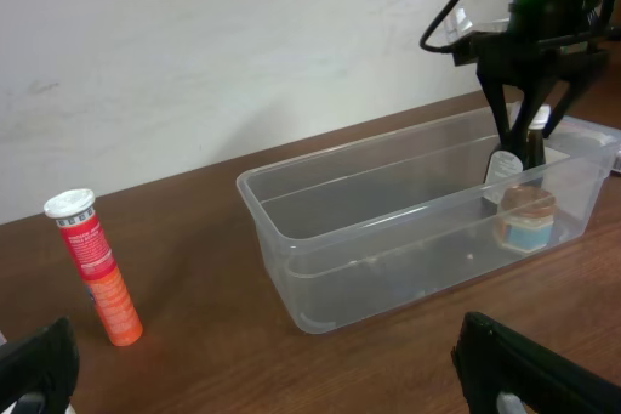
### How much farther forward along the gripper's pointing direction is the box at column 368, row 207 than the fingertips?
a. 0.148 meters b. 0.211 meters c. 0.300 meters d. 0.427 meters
c

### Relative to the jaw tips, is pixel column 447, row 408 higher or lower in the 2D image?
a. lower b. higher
a

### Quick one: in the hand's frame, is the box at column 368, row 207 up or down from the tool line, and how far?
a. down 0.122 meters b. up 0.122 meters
a

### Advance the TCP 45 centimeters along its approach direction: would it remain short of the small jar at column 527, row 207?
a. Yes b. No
b

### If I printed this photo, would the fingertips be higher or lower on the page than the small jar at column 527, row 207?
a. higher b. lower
b

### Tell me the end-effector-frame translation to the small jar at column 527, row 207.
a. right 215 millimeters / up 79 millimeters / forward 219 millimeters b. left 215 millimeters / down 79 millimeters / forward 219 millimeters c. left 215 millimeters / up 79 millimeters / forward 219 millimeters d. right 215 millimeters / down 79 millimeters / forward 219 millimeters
d

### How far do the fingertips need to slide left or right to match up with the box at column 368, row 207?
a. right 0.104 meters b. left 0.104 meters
a

